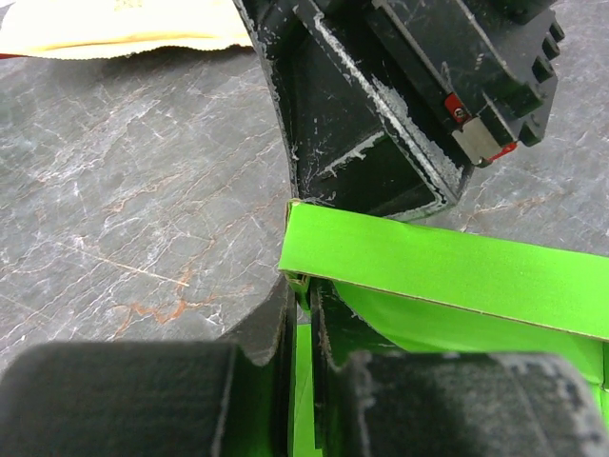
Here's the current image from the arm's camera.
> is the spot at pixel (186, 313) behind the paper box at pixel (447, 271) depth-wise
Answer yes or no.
Yes
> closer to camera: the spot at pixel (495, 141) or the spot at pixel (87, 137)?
The spot at pixel (495, 141)
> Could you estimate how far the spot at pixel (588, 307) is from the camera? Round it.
8 centimetres
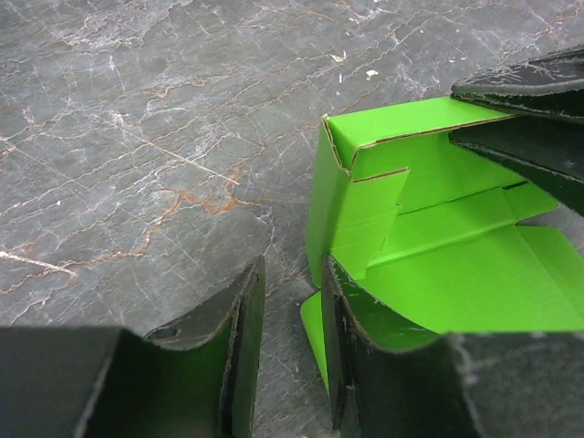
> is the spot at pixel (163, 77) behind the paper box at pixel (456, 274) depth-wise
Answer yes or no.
Yes
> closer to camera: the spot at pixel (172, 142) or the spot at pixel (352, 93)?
The spot at pixel (172, 142)
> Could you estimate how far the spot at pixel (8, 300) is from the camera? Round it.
16 centimetres
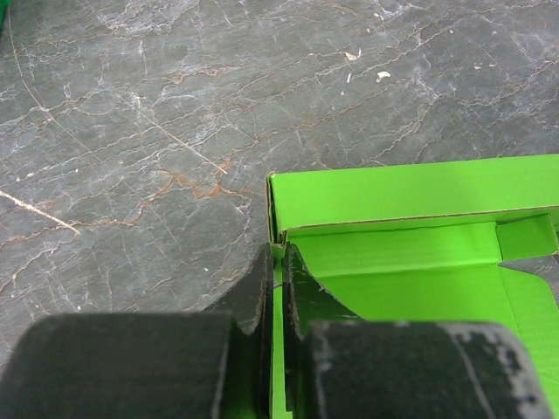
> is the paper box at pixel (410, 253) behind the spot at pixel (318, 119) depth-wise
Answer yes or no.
No
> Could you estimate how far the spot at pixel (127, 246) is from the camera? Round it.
19 centimetres
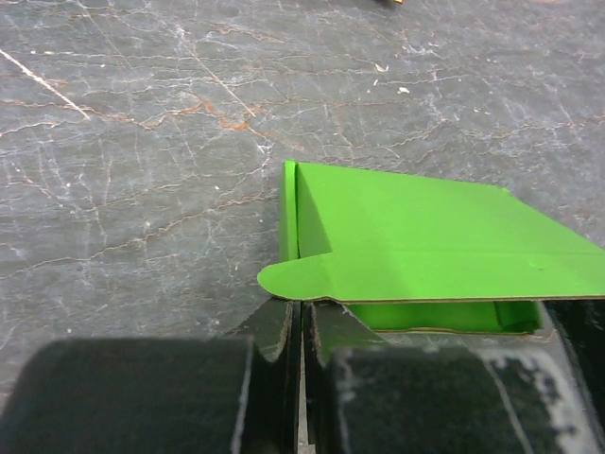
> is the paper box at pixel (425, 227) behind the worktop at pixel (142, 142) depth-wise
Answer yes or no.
No
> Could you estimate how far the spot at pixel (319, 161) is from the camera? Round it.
22 centimetres
